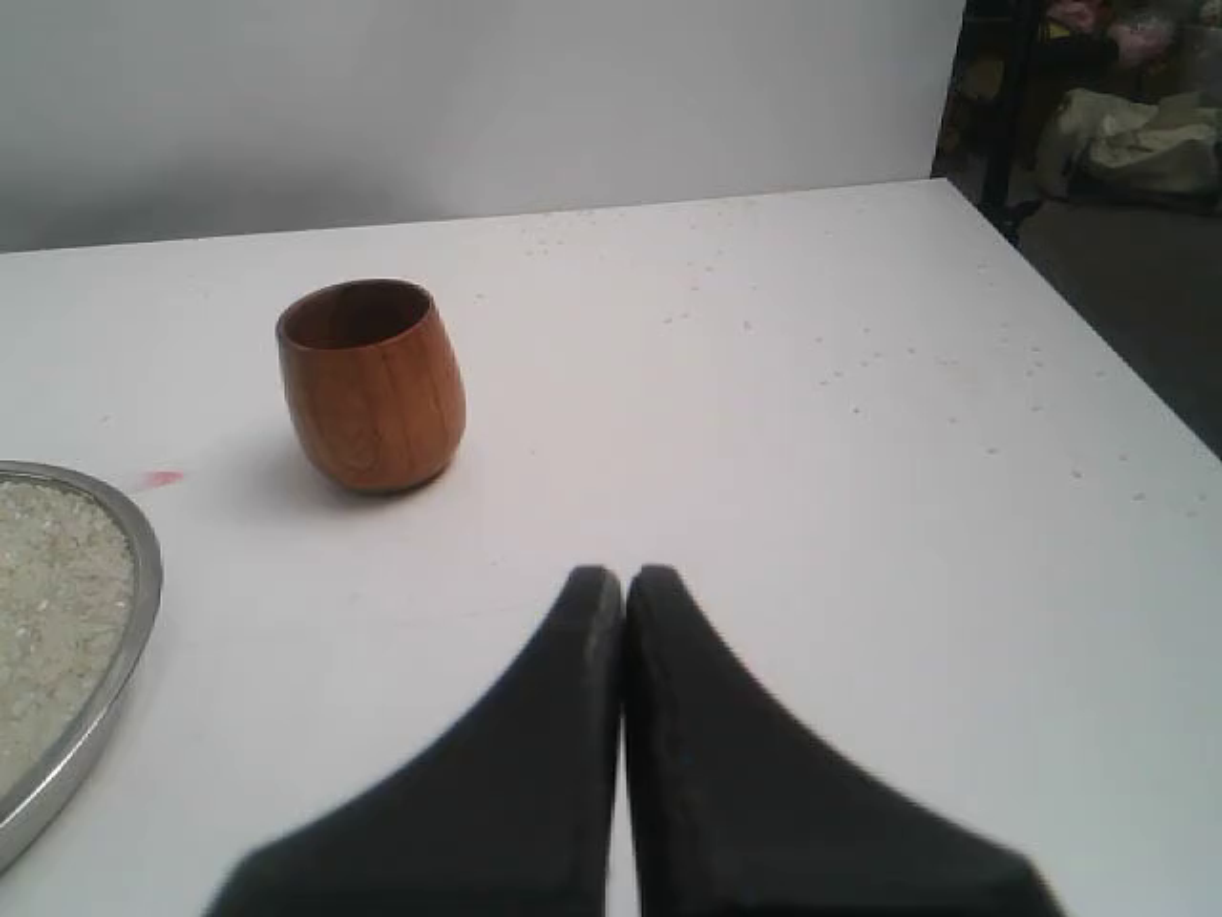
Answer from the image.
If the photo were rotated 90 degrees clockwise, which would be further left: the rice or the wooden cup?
the rice
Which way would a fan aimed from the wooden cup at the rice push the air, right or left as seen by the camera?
left
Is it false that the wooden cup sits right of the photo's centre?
yes
